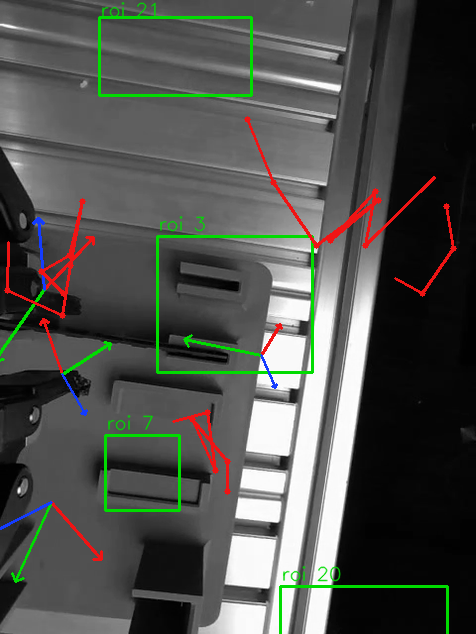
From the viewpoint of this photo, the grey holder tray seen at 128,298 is 217 millimetres away.
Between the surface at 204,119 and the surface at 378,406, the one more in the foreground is the surface at 204,119.
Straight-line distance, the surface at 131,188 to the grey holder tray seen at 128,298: 62 millimetres.
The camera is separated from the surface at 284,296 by 227 millimetres.
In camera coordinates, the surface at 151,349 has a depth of 217 millimetres.
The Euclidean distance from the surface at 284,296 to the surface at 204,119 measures 111 millimetres.
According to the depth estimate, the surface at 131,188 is 221 millimetres from the camera.
